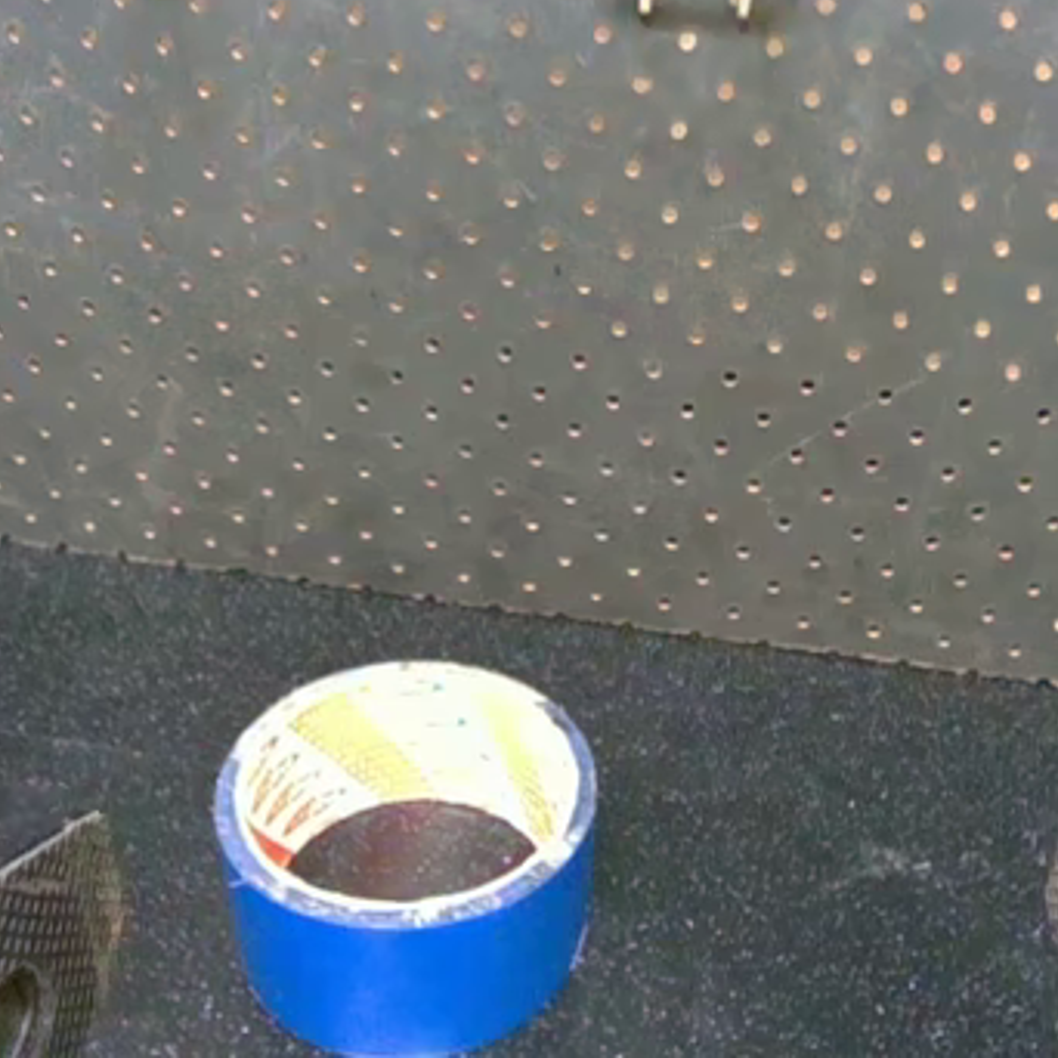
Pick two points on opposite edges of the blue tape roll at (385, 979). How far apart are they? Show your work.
Real span ~ 8.1 cm
Edge pixels: (224, 858), (589, 858)
Apparent span = 589 - 224 = 365 px
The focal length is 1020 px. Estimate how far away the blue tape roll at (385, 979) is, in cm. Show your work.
Distance = focal length * real span / apparent span = 1020 * 8.1 / 365 = 22.6 cm
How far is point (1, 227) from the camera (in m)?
0.373
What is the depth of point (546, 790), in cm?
26.9
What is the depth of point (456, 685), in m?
0.276
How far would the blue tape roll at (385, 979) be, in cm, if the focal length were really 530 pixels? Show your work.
Distance = focal length * real span / apparent span = 530 * 8.1 / 365 = 11.8 cm
